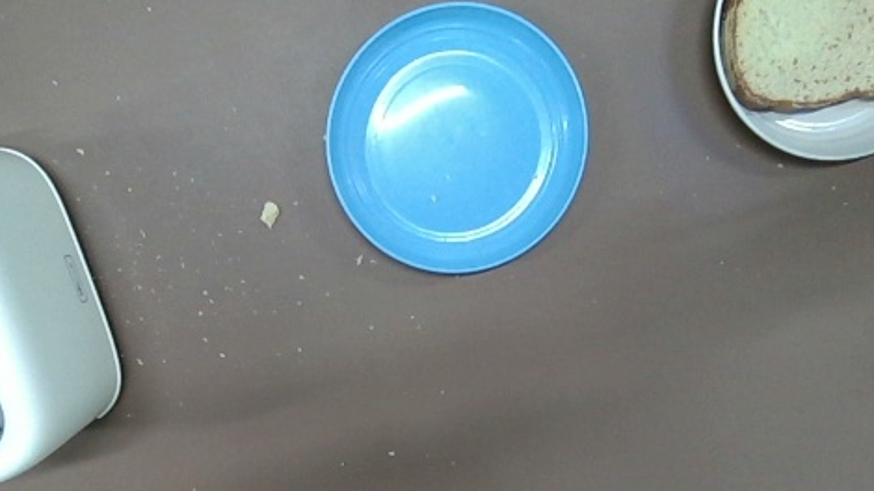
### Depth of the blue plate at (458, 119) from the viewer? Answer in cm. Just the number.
56

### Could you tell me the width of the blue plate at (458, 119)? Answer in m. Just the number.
0.20

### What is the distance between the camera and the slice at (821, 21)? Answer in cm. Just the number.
53

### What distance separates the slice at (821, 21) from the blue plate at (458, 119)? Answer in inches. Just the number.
11

